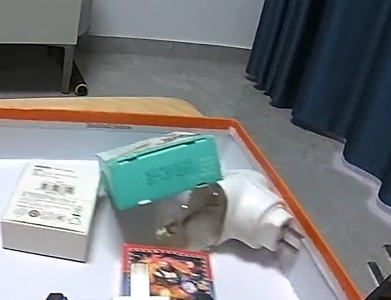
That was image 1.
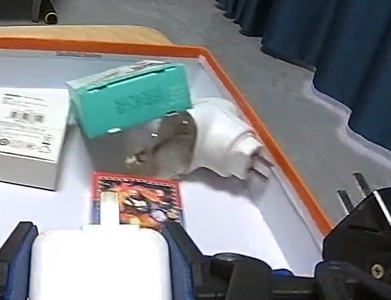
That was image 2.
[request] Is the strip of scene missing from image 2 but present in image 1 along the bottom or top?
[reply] top
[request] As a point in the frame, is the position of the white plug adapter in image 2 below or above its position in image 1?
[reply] above
